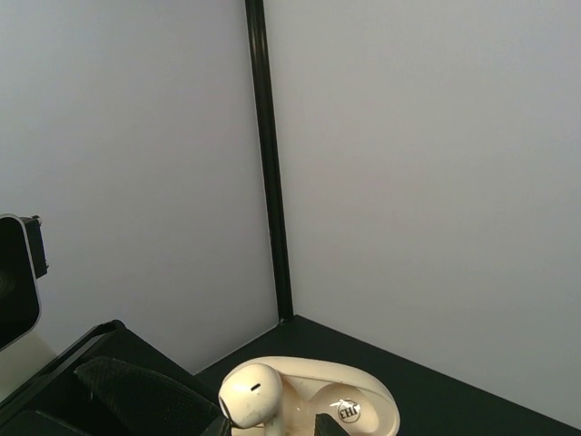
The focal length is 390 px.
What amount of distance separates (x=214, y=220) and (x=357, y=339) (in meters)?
0.412

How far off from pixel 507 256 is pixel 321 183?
37.3cm

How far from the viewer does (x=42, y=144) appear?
1.943 ft

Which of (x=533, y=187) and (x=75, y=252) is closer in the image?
(x=533, y=187)

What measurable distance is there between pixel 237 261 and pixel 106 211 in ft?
1.072

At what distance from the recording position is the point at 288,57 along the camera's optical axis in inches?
32.58

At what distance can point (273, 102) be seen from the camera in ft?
2.907

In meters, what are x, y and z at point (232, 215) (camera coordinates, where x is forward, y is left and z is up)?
(0.881, 0.131, 0.005)

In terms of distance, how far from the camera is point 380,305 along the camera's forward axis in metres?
0.825

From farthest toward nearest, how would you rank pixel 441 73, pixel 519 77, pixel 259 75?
1. pixel 259 75
2. pixel 441 73
3. pixel 519 77

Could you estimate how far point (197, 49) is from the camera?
0.778 metres

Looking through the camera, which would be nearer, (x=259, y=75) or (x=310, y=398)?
(x=310, y=398)

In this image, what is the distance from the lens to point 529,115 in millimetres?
564

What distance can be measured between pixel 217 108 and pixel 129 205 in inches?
10.98

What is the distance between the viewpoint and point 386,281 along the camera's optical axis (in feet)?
2.624

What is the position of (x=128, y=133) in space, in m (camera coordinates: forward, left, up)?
(0.691, 0.294, 0.152)

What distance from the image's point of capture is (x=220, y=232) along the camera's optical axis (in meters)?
0.859

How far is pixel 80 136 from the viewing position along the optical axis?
63.2 cm

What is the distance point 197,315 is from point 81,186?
0.362 m

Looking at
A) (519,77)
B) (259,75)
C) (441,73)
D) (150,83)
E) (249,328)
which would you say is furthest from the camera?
(249,328)

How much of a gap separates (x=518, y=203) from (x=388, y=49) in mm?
323

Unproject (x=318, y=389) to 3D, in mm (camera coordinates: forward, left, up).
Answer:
(122, -8, -53)

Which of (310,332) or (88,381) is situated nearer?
(88,381)
